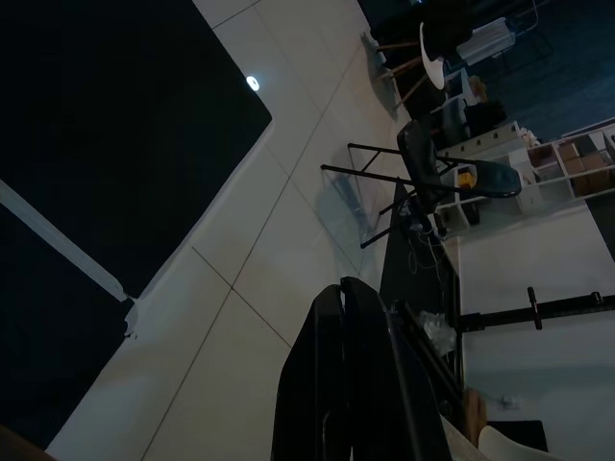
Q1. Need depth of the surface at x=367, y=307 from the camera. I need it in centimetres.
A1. Roughly 8.5 centimetres

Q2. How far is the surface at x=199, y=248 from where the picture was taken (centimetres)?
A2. Roughly 106.9 centimetres

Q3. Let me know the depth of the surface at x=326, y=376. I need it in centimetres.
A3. Roughly 7.1 centimetres

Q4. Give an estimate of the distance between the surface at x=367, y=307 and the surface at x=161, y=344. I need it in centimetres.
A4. Roughly 92.8 centimetres

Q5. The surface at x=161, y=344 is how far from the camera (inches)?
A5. Roughly 35.6 inches

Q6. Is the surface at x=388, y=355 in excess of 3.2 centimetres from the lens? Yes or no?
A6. Yes

